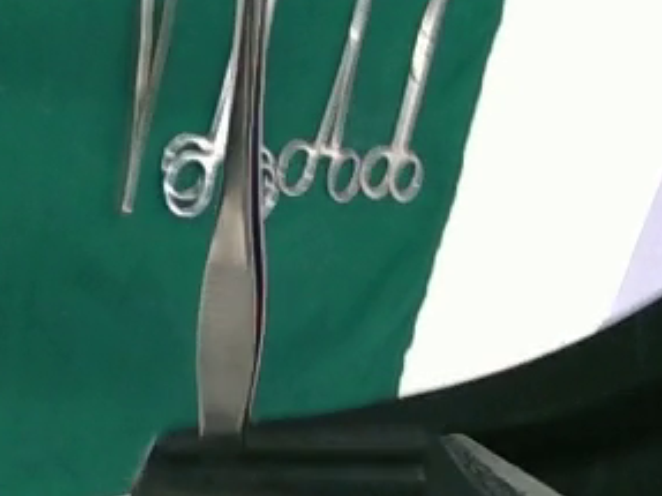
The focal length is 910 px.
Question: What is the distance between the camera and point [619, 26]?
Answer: 697 millimeters from the camera.

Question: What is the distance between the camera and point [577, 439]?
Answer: 161 millimeters from the camera.

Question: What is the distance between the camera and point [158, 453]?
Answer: 183 millimeters from the camera.

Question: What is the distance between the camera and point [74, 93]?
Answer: 393 millimeters from the camera.

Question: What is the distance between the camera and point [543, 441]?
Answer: 164 millimeters from the camera.

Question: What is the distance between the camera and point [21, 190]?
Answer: 386 millimeters from the camera.

